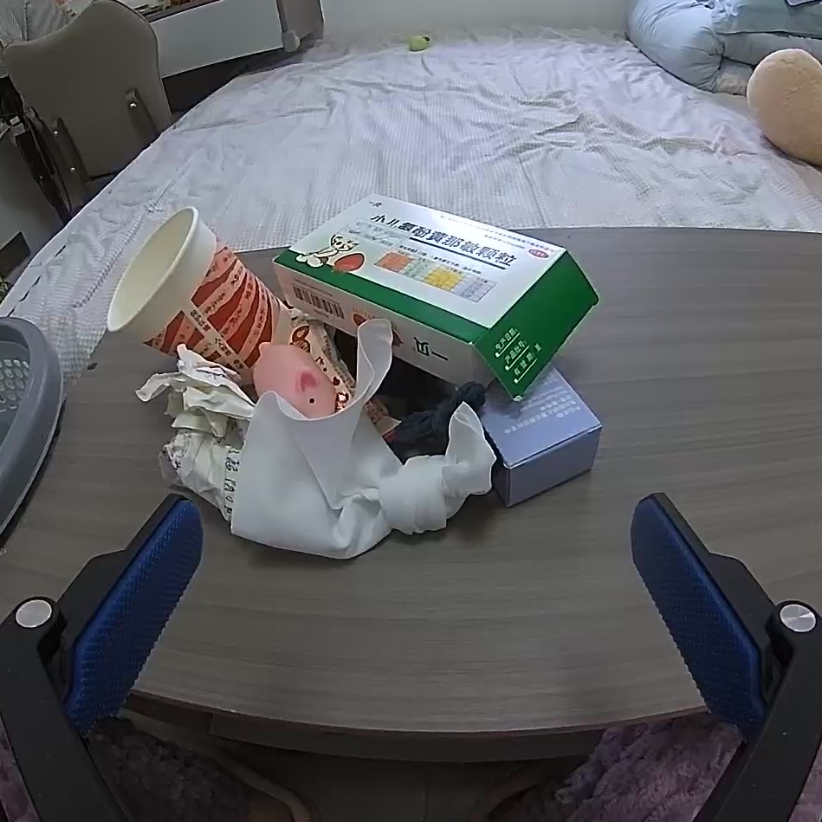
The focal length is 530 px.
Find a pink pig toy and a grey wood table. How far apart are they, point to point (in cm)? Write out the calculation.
Pink pig toy: pixel (294, 385), depth ≈ 22.3 cm
Grey wood table: pixel (761, 398), depth ≈ 23.8 cm
Offset across the image ≈ 23.4 cm
Depth offset = 23.8 - 22.3 = 1.5 cm
Straight-line distance = sqrt(offset across the image^2 + depth offset^2) = sqrt(23.4^2 + 1.5^2) = 23.4 cm
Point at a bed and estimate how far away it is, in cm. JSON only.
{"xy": [484, 121], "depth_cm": 79.9}
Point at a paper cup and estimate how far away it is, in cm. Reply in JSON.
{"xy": [190, 294], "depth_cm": 22.5}
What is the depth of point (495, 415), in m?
0.214
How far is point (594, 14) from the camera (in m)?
1.417
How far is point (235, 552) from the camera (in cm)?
21.6
